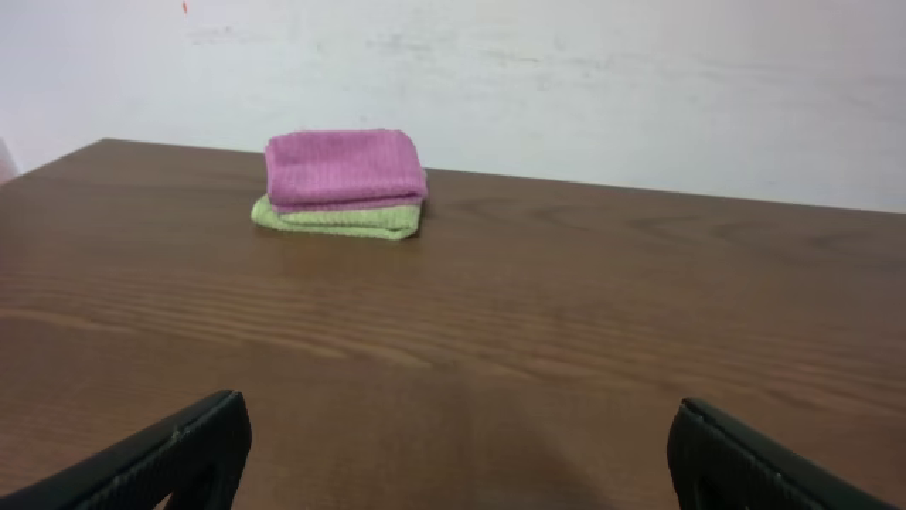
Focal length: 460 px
Quick sanity check: is the magenta cloth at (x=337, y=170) closer than 900 millimeters to the end effector tips?
=> Yes.
